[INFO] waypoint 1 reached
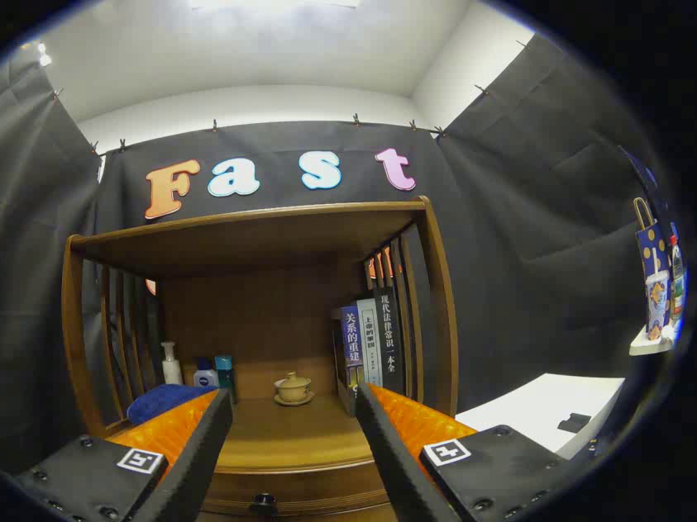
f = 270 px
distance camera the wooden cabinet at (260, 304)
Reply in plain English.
Estimated at 0.621m.

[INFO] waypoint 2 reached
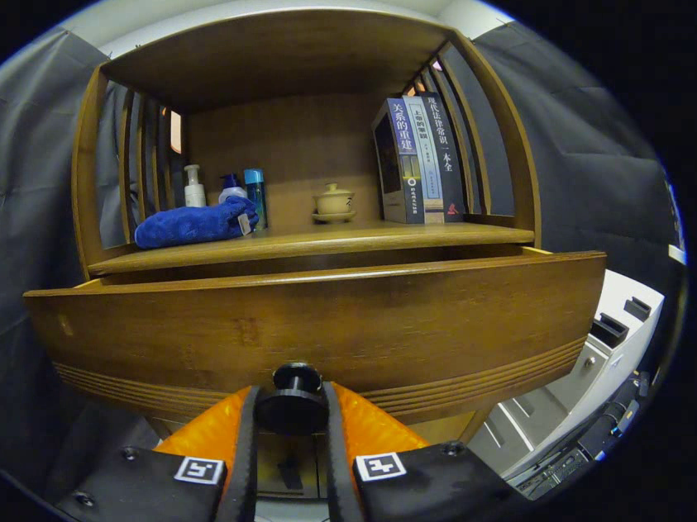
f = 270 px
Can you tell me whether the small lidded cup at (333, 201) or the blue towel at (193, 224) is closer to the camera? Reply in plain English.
Looks like the blue towel.

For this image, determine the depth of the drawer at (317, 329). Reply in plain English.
The drawer at (317, 329) sits about 0.135m away.

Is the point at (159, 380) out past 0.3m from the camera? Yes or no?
No

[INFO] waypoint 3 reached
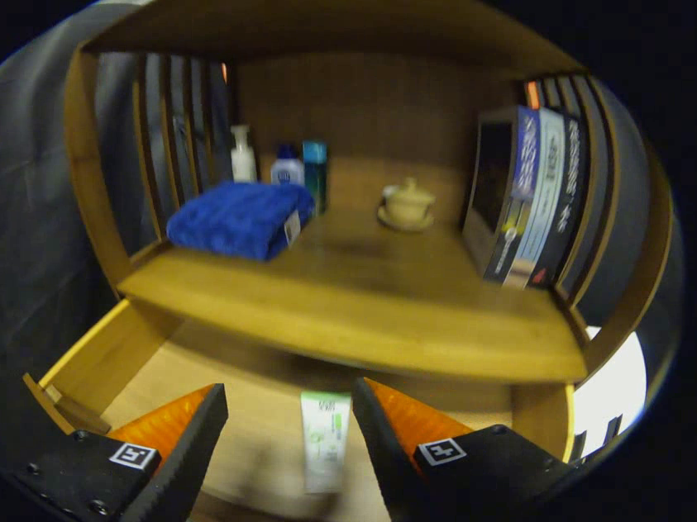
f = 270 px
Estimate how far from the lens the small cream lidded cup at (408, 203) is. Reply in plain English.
Maybe 0.389m.

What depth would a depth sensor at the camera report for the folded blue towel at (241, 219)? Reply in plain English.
0.300m, roughly.

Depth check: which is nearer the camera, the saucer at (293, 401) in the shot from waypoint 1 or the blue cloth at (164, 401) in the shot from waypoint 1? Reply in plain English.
the blue cloth

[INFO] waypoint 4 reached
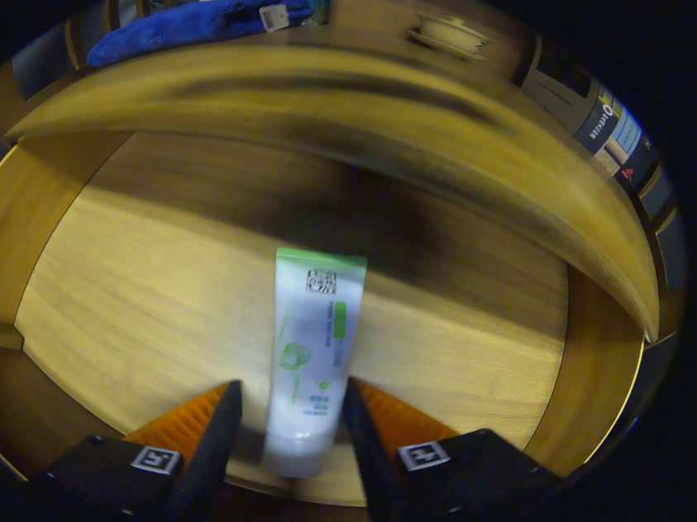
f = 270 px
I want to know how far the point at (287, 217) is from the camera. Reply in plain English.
Depth: 0.160m.

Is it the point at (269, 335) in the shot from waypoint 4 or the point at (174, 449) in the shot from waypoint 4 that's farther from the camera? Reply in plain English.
It's the point at (269, 335) in the shot from waypoint 4.

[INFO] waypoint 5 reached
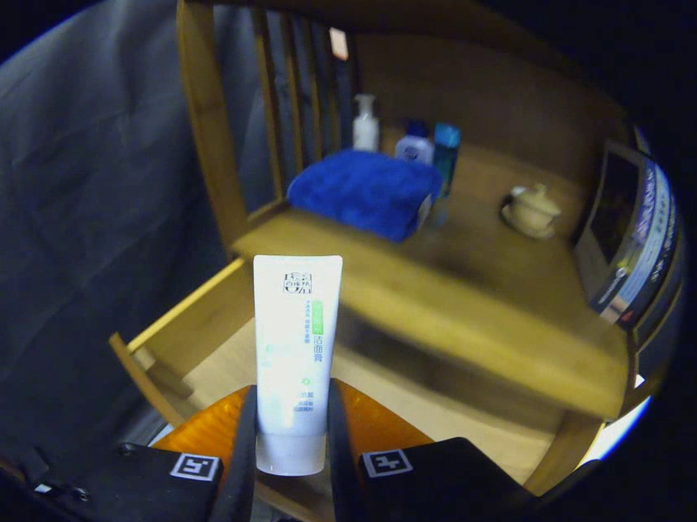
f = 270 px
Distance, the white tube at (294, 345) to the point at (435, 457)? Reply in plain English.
Roughly 0.081m in a straight line.

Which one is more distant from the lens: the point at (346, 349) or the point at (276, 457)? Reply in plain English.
I think the point at (346, 349).

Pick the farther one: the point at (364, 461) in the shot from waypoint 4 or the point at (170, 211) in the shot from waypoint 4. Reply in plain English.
The point at (170, 211) in the shot from waypoint 4 is farther.

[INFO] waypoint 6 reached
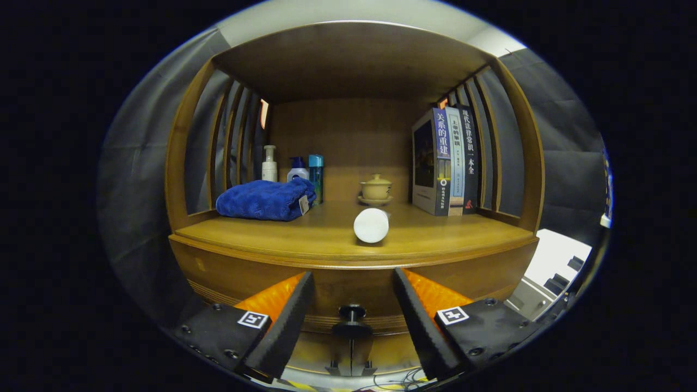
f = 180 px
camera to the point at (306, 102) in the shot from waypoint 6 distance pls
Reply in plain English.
Around 0.634m.

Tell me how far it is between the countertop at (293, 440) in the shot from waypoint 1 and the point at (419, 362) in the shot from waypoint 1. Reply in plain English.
Straight line: 0.258m.

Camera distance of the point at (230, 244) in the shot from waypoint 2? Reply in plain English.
0.274m, roughly.

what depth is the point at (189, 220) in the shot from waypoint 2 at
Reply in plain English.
About 0.316m.

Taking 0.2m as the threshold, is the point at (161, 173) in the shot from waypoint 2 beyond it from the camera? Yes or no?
Yes

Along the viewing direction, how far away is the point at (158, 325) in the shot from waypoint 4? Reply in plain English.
0.125m, roughly.

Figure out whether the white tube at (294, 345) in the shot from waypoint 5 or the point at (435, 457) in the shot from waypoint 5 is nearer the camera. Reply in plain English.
Should be the point at (435, 457) in the shot from waypoint 5.

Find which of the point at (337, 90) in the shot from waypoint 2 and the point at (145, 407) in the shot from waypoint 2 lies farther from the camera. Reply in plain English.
The more distant is the point at (337, 90) in the shot from waypoint 2.

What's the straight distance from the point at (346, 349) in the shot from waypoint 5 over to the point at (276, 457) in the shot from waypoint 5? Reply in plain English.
Around 0.281m, point to point.

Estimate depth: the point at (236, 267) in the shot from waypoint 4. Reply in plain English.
Depth: 0.145m.

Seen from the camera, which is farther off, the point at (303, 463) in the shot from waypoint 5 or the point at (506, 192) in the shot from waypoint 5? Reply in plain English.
The point at (506, 192) in the shot from waypoint 5 is deeper.

